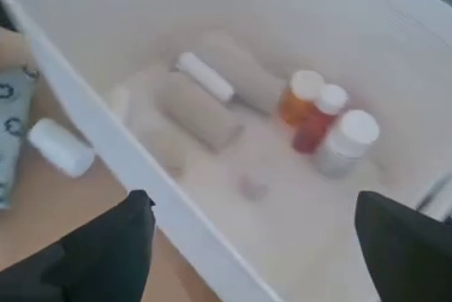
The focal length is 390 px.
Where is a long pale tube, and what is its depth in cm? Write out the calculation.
Location: (204, 76)
Edges: (180, 57), (232, 96)
Size in the image = √((232 - 180)² + (96 - 57)²) = 65 px
Physical size ≈ 8.7 cm
Distance = focal length × physical size / size in the image = 390 × 8.7 / 65 = 52.2 cm
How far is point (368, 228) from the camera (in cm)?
10.0
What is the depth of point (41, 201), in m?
0.437
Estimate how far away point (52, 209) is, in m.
0.434
